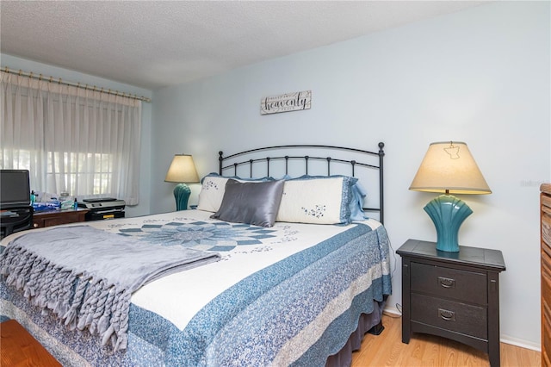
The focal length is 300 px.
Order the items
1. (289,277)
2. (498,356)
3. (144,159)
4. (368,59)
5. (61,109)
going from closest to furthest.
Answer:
(289,277) < (498,356) < (368,59) < (61,109) < (144,159)

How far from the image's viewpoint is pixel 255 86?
3.18 metres

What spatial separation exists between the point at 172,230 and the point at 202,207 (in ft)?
3.04

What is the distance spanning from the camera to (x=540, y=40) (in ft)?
6.23

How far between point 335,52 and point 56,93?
3.00m

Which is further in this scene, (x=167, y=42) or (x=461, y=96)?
(x=167, y=42)

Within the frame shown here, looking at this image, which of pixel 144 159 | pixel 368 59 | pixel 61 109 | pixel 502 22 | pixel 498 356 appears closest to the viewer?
pixel 498 356

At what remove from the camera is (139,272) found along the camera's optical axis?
1012 millimetres

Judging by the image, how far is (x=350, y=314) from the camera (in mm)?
1578

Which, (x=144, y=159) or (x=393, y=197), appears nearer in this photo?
(x=393, y=197)

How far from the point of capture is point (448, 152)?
1.85 meters

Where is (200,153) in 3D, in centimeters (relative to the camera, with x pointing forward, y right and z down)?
(368, -92, -36)

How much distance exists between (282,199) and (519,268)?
164 cm

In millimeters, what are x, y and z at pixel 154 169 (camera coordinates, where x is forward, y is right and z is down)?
(4246, -1713, -201)

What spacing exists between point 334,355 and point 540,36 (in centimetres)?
229

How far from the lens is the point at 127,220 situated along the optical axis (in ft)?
7.18

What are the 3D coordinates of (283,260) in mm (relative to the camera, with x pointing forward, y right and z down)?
(1246, 34, 320)

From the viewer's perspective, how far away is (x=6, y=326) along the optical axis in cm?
167

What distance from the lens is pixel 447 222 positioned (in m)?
1.90

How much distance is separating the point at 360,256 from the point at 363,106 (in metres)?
1.34

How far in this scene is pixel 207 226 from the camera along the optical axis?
81.6 inches

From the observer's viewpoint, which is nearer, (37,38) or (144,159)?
(37,38)

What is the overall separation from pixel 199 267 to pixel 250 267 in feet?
0.65
